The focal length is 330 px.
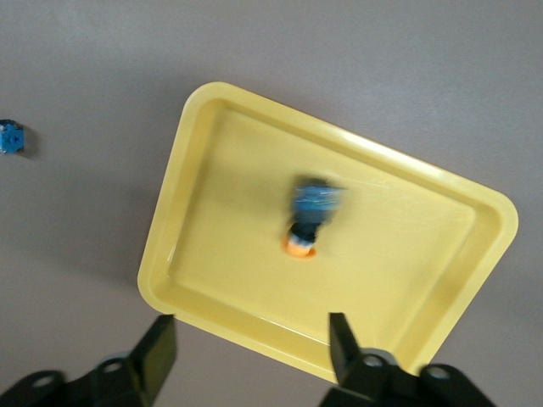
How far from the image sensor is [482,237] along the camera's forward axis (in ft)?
1.045

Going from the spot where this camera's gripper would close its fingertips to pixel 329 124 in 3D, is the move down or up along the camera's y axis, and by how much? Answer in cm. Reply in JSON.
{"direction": "up", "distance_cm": 13.2}

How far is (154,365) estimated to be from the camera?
125 mm

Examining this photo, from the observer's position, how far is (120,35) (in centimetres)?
32.4

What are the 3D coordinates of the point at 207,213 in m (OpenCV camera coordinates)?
(-0.073, 0.009, 0.363)

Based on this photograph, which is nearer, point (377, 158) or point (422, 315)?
point (377, 158)

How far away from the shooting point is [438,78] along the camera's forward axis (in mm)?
296

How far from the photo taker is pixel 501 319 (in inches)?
13.90

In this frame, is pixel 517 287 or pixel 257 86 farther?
pixel 517 287

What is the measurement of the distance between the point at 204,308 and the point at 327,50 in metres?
0.304

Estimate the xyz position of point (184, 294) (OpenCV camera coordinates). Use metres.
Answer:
(-0.105, 0.106, 0.387)

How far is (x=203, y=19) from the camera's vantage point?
309 millimetres

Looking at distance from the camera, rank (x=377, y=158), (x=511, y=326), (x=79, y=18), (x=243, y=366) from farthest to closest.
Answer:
(x=243, y=366)
(x=511, y=326)
(x=79, y=18)
(x=377, y=158)

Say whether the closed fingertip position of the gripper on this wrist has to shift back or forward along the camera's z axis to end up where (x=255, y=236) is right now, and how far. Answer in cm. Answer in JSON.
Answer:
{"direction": "forward", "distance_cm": 20.1}

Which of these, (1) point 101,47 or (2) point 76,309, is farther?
(2) point 76,309

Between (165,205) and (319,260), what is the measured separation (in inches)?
6.90

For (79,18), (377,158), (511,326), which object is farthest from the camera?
(511,326)

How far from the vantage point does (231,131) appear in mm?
334

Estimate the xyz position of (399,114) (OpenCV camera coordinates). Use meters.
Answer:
(0.119, -0.085, 0.309)

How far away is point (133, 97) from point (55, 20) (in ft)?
0.347

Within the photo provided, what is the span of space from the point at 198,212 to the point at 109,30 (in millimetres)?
203

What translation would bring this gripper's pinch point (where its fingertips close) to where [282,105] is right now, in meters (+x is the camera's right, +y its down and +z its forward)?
(0.019, -0.149, 0.132)

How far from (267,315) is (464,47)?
1.110ft

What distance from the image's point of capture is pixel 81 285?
1.362ft

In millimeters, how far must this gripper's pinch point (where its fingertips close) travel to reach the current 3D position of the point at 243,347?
274

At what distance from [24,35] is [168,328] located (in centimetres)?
36.7

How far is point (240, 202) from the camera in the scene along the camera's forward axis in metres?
0.355
